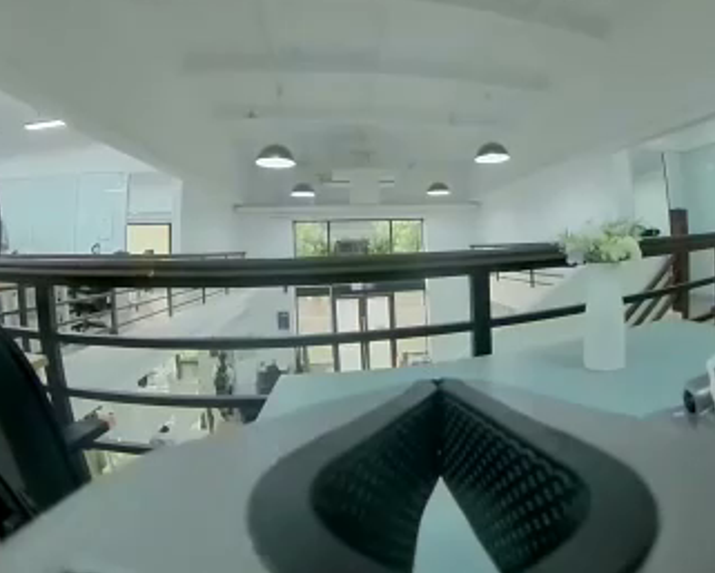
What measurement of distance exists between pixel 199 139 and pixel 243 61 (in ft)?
6.818

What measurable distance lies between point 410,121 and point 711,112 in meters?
4.164

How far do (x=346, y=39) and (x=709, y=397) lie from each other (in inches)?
178.73

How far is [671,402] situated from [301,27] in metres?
4.436

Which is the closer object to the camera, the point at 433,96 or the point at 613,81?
the point at 613,81

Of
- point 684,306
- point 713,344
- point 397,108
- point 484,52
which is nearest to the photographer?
point 713,344

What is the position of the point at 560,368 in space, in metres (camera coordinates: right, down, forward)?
(0.444, 0.203, 0.679)

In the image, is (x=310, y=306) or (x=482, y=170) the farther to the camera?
(x=310, y=306)

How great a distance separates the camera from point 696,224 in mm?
3327

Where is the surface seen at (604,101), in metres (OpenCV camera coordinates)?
(3.014, -2.241, 3.052)

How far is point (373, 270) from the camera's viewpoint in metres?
0.962

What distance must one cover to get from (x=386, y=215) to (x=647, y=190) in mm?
4484

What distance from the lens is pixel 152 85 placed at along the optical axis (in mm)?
3943

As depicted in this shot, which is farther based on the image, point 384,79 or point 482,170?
point 482,170

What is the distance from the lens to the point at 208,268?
0.948m

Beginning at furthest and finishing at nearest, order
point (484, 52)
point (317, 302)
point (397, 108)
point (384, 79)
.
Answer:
point (317, 302)
point (397, 108)
point (384, 79)
point (484, 52)

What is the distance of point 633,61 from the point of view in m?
2.451

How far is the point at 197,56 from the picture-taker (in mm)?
3790

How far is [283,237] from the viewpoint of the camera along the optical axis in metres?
6.283

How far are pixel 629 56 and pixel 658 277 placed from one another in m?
2.606

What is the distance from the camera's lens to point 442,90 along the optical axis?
4366 millimetres

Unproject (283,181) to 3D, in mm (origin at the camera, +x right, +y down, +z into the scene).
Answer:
(-1417, -1911, 6186)

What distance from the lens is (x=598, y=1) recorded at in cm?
217.9
